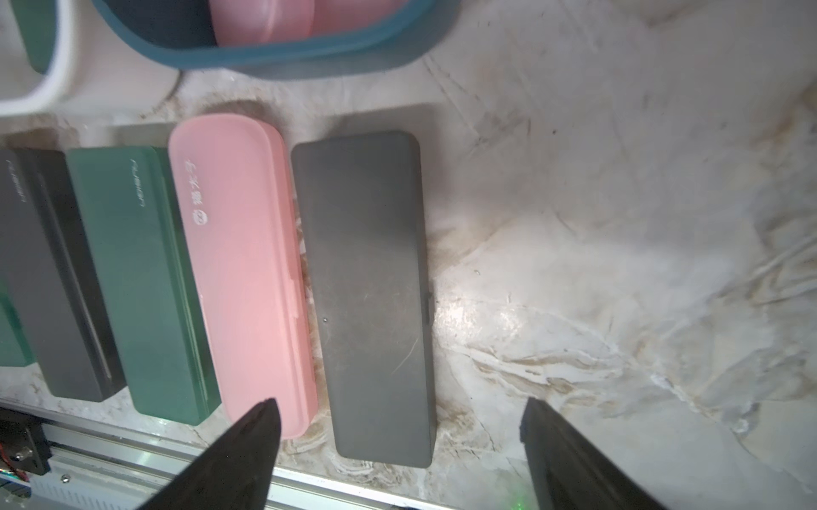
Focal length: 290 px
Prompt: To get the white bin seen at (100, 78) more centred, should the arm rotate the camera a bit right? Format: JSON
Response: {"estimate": "no"}

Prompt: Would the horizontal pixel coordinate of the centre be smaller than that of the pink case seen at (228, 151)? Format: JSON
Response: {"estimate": "no"}

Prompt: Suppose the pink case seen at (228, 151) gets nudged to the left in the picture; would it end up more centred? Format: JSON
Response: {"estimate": "no"}

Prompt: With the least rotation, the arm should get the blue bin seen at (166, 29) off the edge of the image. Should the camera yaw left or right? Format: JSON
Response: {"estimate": "right"}

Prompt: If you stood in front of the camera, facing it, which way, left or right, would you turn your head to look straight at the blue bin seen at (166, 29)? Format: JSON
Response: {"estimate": "right"}

